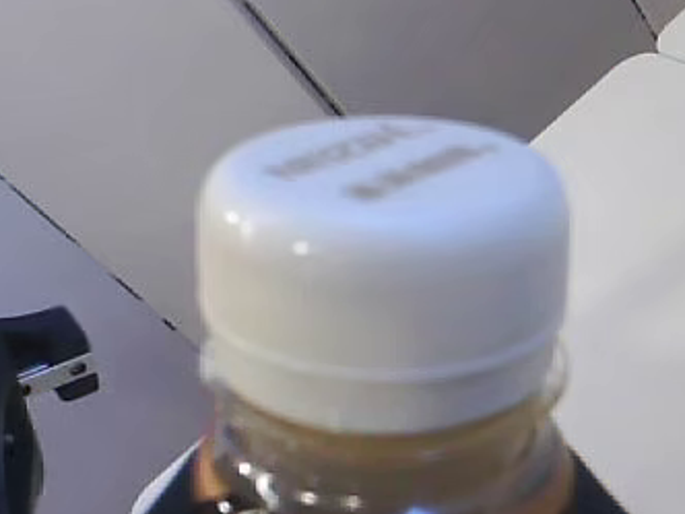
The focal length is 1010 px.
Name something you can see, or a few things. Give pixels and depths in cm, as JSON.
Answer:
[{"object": "coffee", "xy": [380, 339], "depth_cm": 7.6}]

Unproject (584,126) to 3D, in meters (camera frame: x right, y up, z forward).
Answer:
(0.212, 0.114, 0.876)

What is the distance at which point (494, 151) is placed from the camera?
88 mm

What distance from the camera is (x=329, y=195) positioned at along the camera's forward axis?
80mm

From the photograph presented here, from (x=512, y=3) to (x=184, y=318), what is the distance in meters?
0.672

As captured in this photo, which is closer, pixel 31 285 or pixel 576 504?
pixel 576 504

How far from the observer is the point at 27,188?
1.398 m

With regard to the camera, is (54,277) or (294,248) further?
(54,277)

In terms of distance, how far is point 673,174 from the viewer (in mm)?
753

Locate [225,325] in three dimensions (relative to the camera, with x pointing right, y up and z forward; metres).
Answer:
(-0.009, -0.006, 0.083)

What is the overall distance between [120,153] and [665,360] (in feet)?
3.090

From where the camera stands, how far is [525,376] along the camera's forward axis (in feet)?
0.267

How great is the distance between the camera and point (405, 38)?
1.426m

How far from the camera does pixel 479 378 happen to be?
7.9 centimetres

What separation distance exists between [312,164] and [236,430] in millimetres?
24

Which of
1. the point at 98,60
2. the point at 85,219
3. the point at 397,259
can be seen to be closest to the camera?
the point at 397,259

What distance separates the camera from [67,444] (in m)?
1.580
